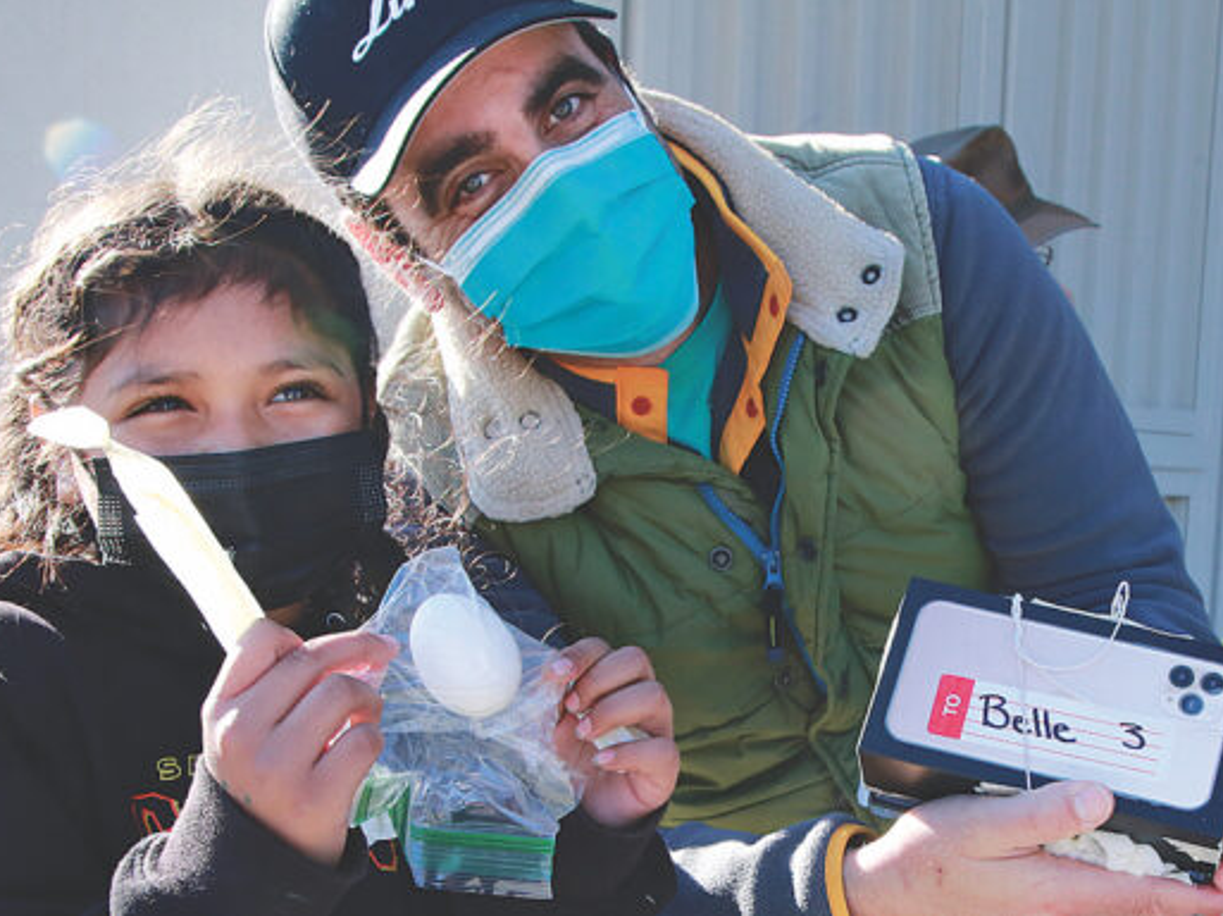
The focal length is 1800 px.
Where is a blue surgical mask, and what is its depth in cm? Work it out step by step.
Pixel: (587, 249)
Edges: (492, 318), (683, 180)
Apparent size = sqrt((683 - 492)^2 + (318 - 180)^2) = 236 px
True size ≈ 12.5 cm
Depth = focal length * true size / apparent size = 1800 * 12.5 / 236 = 95.3 cm
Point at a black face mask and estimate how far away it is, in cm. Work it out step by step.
Pixel: (265, 511)
Edges: (98, 523), (382, 502)
Apparent size = sqrt((382 - 98)^2 + (523 - 502)^2) = 285 px
True size ≈ 13.0 cm
Depth = focal length * true size / apparent size = 1800 * 13.0 / 285 = 82.1 cm
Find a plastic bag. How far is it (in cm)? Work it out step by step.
Pixel: (466, 762)
Edges: (418, 556), (497, 893)
Apparent size = sqrt((497 - 418)^2 + (893 - 556)^2) = 346 px
True size ≈ 14.9 cm
Depth = focal length * true size / apparent size = 1800 * 14.9 / 346 = 77.5 cm
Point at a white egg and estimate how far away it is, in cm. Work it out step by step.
Pixel: (463, 654)
Edges: (425, 602), (501, 707)
Apparent size = sqrt((501 - 425)^2 + (707 - 602)^2) = 130 px
True size ≈ 5.3 cm
Depth = focal length * true size / apparent size = 1800 * 5.3 / 130 = 73.4 cm
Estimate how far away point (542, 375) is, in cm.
100.2
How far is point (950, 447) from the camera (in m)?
0.97
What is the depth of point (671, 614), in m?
0.97
